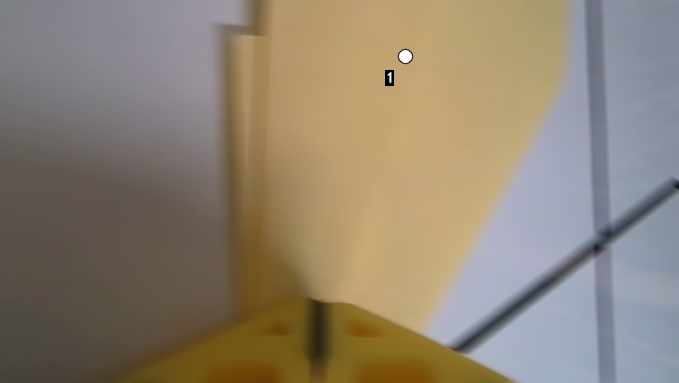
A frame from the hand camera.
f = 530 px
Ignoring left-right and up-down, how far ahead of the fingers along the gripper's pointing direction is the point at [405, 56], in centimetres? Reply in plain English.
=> The gripper's remaining advance to be level with the point at [405, 56] is 3.8 centimeters.
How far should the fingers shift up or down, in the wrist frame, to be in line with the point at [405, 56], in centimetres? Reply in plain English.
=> To line the gripper up with the point at [405, 56] in its own frame, it must move 3.9 centimeters up.
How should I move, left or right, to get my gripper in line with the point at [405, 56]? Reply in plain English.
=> Aligning the TCP with the point at [405, 56] requires a shift to the right.
